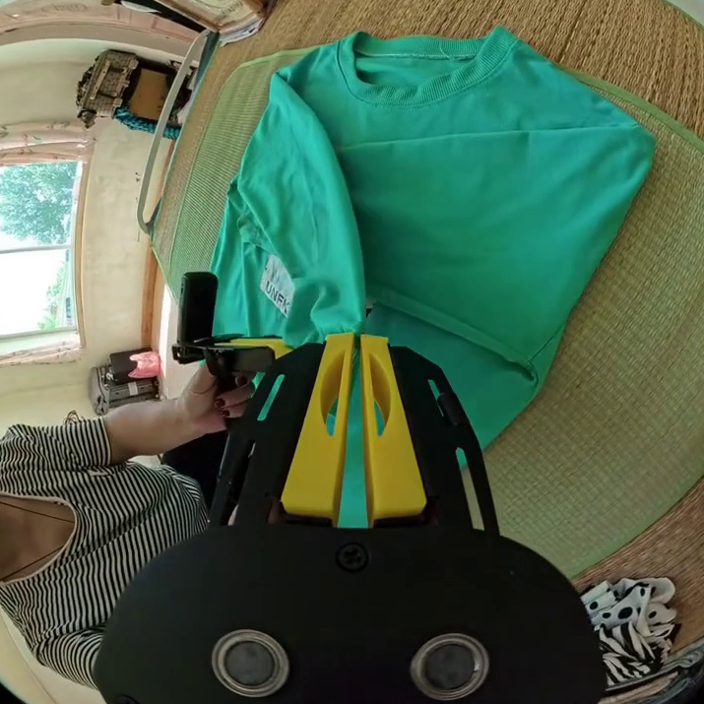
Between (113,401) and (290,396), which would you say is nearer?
(290,396)

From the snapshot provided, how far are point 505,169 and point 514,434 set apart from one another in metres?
0.231

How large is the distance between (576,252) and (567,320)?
0.054 m

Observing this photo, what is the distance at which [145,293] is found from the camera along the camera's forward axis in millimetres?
2742

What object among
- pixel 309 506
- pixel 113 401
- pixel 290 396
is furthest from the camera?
pixel 113 401

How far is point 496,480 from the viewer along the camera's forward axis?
23.0cm

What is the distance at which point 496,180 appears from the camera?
7.51 inches

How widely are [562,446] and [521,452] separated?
3.8 cm

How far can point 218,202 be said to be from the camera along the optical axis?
501 mm

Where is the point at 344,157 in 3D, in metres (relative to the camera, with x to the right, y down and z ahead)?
(-0.009, -0.226, 0.273)

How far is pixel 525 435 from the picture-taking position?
0.211 m

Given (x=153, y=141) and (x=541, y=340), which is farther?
(x=153, y=141)

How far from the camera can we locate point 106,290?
7.675 feet

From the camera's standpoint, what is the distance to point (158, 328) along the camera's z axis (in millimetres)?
2872

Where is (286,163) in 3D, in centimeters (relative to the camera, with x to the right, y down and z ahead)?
(-9.5, -26.9, 33.5)

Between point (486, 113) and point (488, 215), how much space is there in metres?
0.102

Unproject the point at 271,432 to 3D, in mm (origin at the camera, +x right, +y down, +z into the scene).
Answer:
(-23, 23, 75)

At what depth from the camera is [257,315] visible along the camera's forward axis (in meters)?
0.431

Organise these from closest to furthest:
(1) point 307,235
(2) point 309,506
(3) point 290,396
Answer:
(2) point 309,506
(3) point 290,396
(1) point 307,235

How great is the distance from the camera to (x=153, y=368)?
287.9 centimetres

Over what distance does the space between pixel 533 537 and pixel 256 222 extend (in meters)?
0.547

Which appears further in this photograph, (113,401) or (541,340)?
(113,401)

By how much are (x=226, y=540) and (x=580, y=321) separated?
25.0 centimetres
